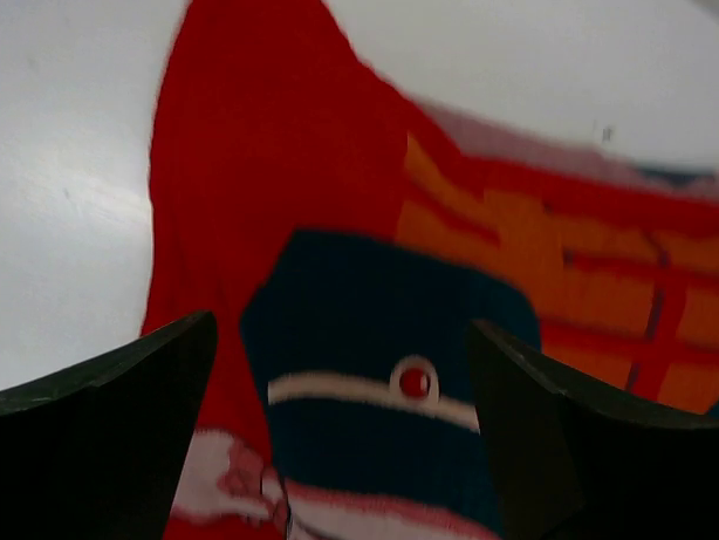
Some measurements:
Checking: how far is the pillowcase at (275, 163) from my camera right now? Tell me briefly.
That's 30.6 cm.

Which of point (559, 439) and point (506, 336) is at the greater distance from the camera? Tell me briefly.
Farther: point (506, 336)

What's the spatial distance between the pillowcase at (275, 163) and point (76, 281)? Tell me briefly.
My estimate is 15.1 cm.

